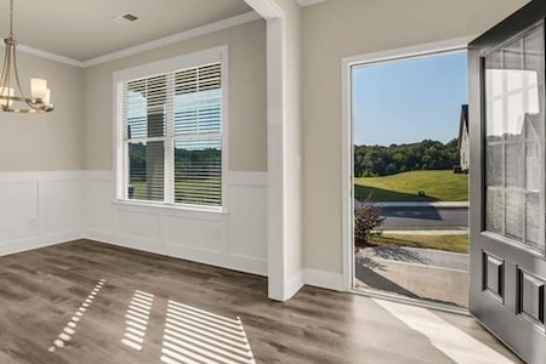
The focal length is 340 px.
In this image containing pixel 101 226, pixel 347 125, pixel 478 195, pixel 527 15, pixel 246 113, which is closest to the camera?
pixel 527 15

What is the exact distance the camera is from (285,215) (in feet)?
9.96

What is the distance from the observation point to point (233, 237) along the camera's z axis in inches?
153

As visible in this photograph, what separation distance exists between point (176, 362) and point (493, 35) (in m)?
2.98

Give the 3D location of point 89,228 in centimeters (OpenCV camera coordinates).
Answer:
(-297, 75, 512)

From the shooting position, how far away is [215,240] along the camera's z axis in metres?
4.00

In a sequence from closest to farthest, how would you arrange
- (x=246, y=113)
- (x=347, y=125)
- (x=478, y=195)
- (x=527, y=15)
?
1. (x=527, y=15)
2. (x=478, y=195)
3. (x=347, y=125)
4. (x=246, y=113)

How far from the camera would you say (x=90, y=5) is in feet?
10.4

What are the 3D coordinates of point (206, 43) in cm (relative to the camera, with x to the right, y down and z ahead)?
(-81, -168, 391)

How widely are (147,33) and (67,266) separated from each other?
3016mm

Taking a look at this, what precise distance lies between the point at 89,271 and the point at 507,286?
3.79 metres

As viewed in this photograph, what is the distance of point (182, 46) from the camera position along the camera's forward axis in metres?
4.10

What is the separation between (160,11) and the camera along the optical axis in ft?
11.1

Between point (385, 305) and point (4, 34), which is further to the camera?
point (4, 34)

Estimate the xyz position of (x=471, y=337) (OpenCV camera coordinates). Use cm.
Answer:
(133, 105, 255)

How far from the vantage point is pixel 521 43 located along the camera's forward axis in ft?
7.43

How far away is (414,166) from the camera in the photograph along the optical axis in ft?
18.7

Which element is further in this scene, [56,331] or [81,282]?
[81,282]

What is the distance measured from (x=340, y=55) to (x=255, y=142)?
4.02 feet

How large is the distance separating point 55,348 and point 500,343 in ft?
9.62

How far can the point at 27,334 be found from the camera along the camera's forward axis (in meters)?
2.25

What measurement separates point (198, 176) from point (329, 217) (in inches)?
69.2

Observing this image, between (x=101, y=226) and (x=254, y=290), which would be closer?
(x=254, y=290)
